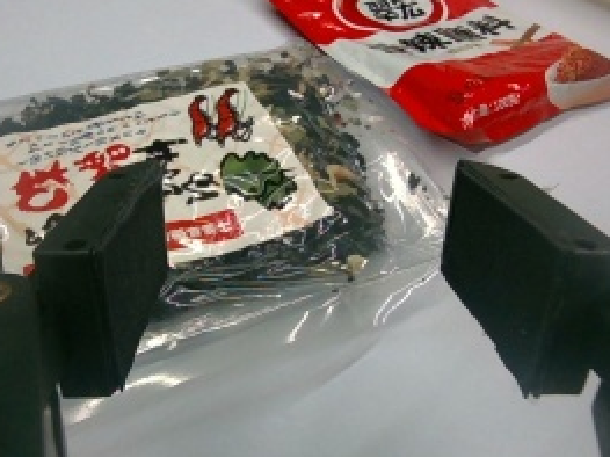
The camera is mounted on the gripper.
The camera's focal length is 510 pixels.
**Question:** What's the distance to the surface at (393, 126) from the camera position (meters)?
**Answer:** That's 0.25 m.

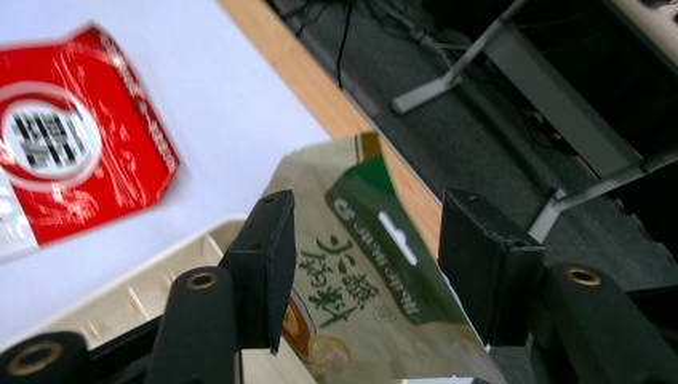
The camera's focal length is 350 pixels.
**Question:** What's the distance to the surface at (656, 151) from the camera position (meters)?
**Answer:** That's 1.32 m.

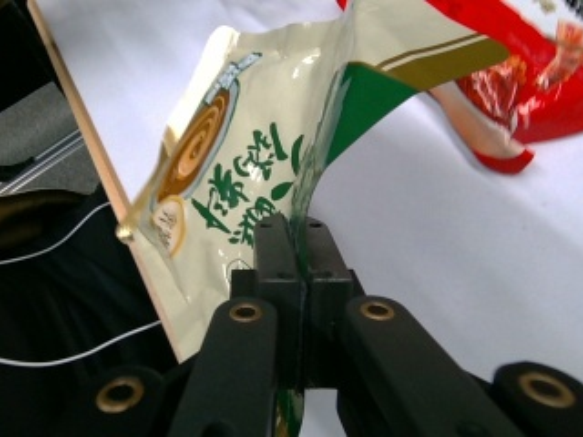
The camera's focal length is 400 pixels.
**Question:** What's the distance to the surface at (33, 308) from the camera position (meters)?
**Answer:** That's 0.25 m.

